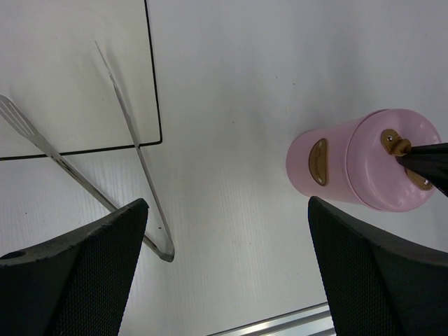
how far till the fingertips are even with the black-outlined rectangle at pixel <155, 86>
Approximately 236 millimeters.
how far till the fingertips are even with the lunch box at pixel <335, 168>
Approximately 112 millimeters.
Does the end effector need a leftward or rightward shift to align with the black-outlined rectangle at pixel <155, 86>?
From what I can see, left.
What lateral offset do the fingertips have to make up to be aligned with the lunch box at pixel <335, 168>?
Roughly 121 millimeters right.
